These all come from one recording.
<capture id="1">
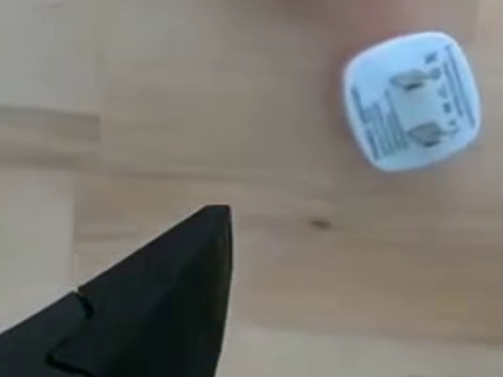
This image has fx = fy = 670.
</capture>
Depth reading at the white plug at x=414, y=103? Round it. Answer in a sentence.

The white plug at x=414, y=103 is at a depth of 15 cm.

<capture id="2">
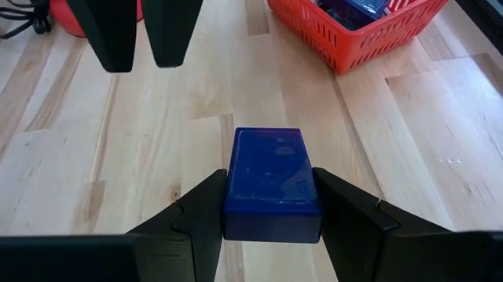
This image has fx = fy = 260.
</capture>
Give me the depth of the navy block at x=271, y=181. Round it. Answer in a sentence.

The camera sees the navy block at x=271, y=181 at a depth of 9 cm.

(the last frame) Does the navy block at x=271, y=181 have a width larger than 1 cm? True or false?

true

